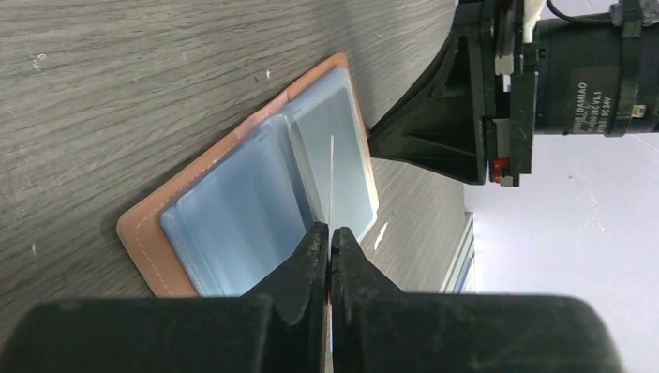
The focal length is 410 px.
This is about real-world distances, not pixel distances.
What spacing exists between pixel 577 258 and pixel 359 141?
484 millimetres

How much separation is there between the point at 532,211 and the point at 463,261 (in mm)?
120

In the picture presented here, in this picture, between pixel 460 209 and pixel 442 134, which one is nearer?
pixel 442 134

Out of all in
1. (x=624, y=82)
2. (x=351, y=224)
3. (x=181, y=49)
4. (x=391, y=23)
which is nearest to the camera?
(x=181, y=49)

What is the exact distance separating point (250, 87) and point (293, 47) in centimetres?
3.9

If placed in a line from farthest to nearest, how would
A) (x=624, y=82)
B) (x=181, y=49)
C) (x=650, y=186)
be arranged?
(x=650, y=186), (x=624, y=82), (x=181, y=49)

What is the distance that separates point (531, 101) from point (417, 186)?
0.208 m

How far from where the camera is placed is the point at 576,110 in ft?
0.588

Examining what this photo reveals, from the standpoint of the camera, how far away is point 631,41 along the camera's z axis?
0.541 ft

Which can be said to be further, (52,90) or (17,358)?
(52,90)

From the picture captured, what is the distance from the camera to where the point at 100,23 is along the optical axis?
0.116 m

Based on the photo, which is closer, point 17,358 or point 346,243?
point 17,358

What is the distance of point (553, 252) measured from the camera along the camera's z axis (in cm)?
57.7

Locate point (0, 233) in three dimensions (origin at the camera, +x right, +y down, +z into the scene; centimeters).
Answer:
(-7.9, 1.1, 9.8)

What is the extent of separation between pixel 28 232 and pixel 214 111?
2.90 inches

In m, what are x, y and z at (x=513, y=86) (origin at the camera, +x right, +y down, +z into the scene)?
(0.078, -0.042, 0.170)

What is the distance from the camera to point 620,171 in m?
0.483

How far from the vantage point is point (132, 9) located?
0.124 meters

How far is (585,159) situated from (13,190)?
56.2cm

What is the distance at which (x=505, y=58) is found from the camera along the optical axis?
15.7cm

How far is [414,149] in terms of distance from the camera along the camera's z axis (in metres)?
0.252

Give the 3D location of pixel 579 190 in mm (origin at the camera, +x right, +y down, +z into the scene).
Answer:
(325, 5, 518)

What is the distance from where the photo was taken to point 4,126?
97 mm
